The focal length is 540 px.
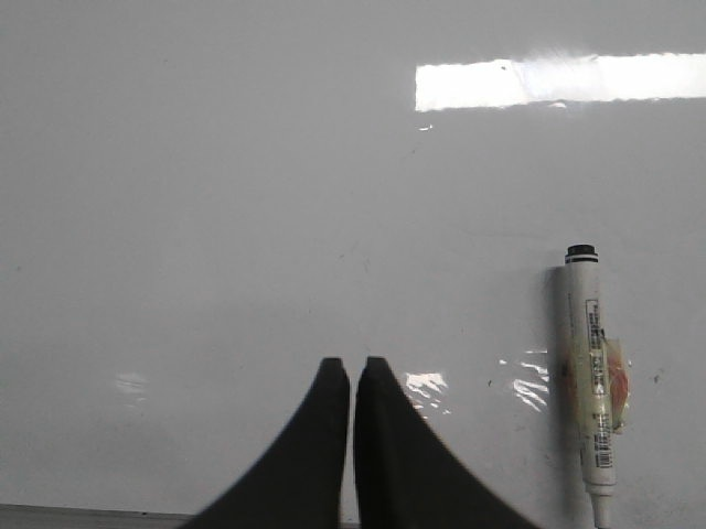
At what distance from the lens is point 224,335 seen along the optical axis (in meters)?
0.293

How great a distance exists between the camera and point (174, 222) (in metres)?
0.307

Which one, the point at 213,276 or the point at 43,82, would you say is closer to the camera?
the point at 213,276

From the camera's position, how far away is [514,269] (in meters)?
0.292

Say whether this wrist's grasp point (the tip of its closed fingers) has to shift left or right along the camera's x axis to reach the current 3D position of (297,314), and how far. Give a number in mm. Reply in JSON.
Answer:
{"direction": "left", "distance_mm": 30}

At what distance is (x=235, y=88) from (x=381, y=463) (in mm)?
284

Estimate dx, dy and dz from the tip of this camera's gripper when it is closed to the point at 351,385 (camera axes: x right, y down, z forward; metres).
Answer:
(-0.001, 0.034, 0.138)

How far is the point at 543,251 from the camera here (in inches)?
11.56

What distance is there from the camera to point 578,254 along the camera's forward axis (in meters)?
0.276

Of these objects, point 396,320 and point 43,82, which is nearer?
point 396,320

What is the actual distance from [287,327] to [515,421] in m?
0.127

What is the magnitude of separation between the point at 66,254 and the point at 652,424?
1.055 feet

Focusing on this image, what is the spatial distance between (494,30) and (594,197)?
11.4 centimetres

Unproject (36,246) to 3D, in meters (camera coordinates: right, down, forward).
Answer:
(-0.177, 0.002, 0.308)

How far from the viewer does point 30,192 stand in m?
0.315

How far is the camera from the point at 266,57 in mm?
326

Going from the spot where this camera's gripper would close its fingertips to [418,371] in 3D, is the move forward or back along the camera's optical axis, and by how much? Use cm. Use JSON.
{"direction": "forward", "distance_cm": 16.8}

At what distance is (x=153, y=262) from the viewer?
302 mm

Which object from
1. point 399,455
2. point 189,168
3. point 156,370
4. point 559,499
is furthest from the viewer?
point 189,168

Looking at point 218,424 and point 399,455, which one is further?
point 218,424

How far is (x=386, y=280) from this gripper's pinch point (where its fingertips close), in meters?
0.180

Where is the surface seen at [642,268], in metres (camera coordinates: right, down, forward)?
(0.152, 0.014, 0.290)

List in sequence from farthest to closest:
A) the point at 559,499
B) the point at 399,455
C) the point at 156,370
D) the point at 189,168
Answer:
the point at 189,168 → the point at 156,370 → the point at 559,499 → the point at 399,455

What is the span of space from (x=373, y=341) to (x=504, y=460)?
87mm

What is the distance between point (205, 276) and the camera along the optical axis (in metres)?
0.300

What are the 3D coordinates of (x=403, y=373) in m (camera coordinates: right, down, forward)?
(0.026, 0.068, 0.284)

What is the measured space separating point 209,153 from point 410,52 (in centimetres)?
13.2
